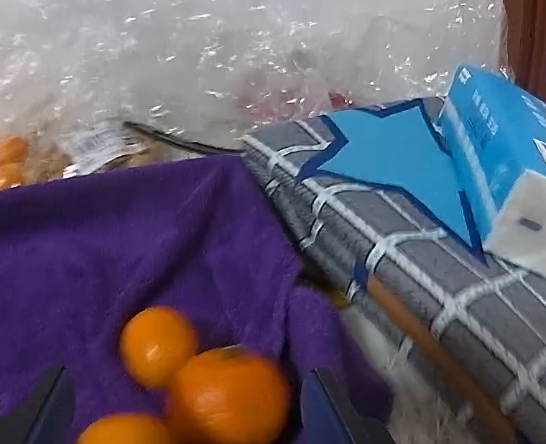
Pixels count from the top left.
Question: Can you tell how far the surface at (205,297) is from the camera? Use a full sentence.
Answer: Relative to the camera, the surface at (205,297) sits at a depth of 220 millimetres.

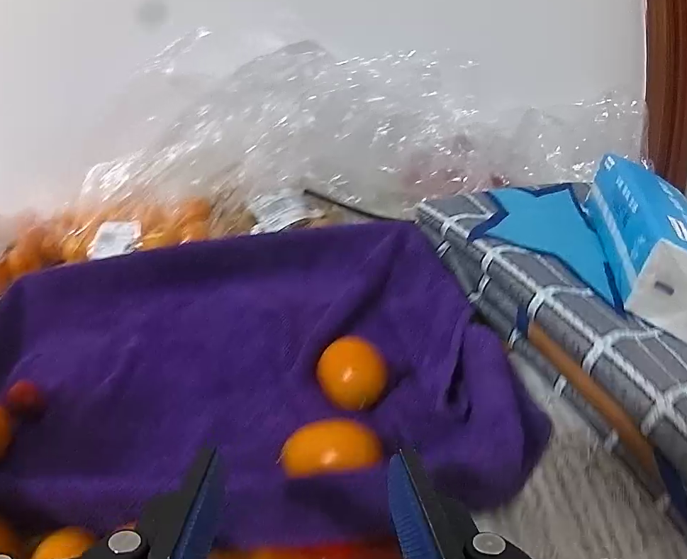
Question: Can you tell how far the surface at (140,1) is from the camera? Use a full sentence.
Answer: Relative to the camera, the surface at (140,1) sits at a depth of 351 millimetres.

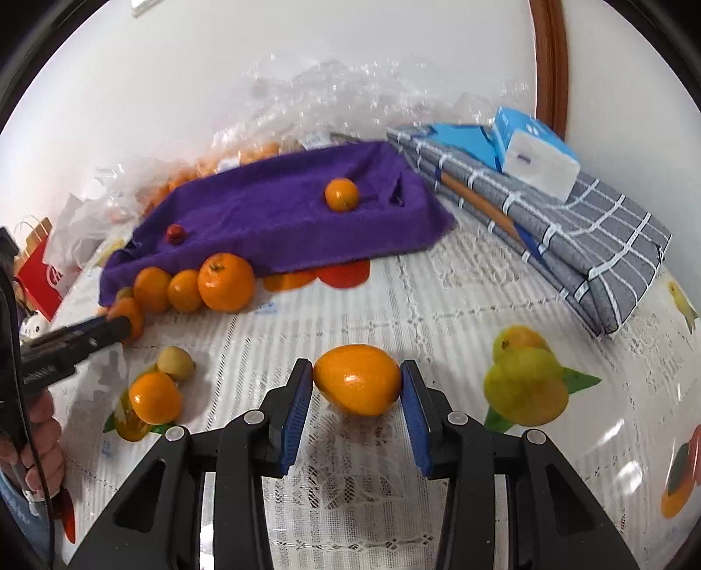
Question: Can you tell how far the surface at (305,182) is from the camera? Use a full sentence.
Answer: Relative to the camera, the surface at (305,182) sits at a depth of 308 millimetres.

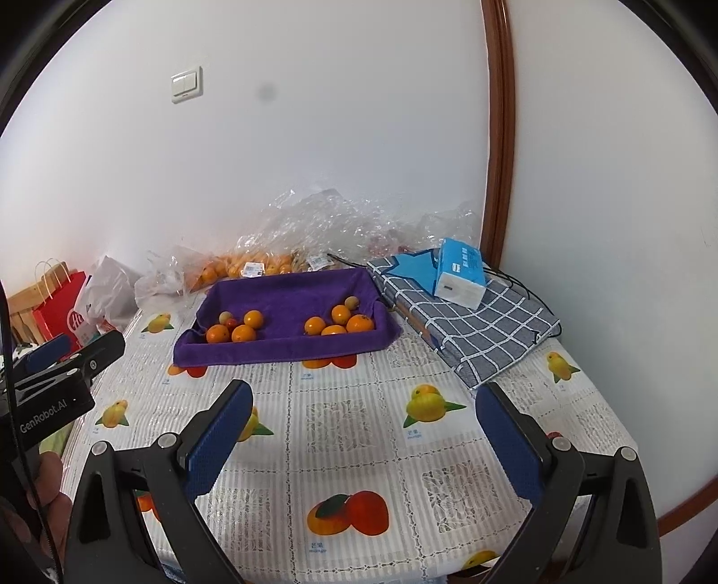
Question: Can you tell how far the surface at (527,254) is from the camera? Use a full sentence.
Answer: Relative to the camera, the surface at (527,254) sits at a depth of 626 millimetres.

